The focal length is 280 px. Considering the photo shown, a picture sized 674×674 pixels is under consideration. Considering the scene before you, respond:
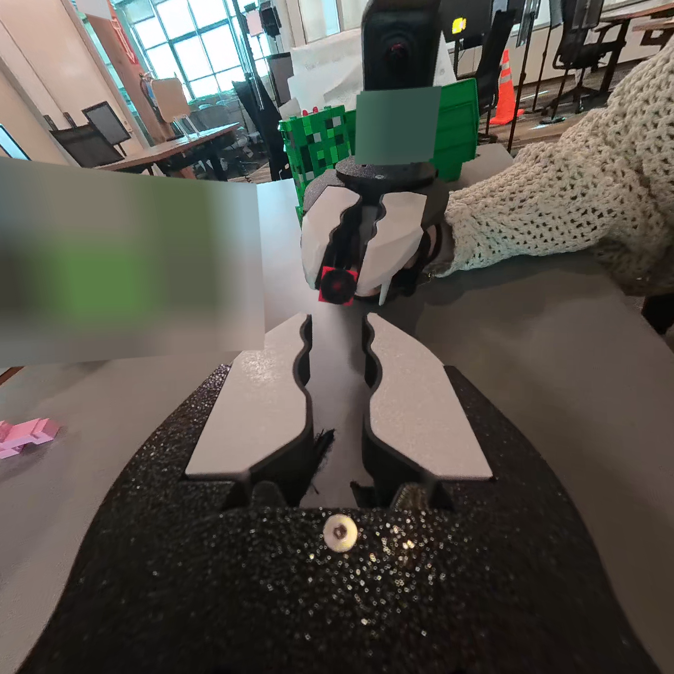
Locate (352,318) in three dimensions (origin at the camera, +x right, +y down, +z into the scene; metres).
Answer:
(0.014, -0.017, 0.268)

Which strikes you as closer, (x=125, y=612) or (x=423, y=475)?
(x=125, y=612)

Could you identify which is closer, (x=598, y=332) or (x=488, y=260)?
(x=598, y=332)

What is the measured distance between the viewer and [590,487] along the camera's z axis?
5.36 inches

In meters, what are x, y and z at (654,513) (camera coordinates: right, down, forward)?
(0.140, 0.078, 0.125)

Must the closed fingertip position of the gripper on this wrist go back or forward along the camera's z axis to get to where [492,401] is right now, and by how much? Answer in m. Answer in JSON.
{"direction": "forward", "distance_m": 0.035}

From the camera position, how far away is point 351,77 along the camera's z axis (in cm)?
45.1

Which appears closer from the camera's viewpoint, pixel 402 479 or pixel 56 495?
pixel 402 479

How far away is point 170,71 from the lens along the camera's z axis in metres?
4.84

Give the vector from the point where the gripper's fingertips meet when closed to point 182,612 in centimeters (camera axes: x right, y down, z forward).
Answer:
(-2.3, 4.9, -10.3)

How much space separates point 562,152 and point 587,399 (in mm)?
223

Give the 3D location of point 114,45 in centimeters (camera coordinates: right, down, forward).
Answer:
(-197.5, -258.9, 250.8)

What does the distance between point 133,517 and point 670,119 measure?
1.238ft

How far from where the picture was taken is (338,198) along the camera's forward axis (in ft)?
0.61

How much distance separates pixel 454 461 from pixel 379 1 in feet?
0.74

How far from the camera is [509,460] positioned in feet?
0.21

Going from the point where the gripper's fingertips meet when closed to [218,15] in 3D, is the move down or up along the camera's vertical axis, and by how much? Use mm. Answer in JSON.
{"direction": "up", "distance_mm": 5024}

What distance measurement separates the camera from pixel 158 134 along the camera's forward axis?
115.15 inches

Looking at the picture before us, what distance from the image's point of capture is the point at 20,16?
9.448ft

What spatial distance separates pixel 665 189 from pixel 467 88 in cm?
29.0

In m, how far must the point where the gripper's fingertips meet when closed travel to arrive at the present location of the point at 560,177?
0.26

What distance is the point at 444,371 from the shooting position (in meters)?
0.09

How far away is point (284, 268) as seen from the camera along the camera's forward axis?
14.61 inches

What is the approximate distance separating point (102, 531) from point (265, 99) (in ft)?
8.16

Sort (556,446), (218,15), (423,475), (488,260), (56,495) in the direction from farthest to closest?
1. (218,15)
2. (488,260)
3. (56,495)
4. (556,446)
5. (423,475)

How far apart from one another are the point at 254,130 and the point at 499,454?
5941 millimetres

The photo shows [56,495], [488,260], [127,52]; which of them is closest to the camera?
[56,495]
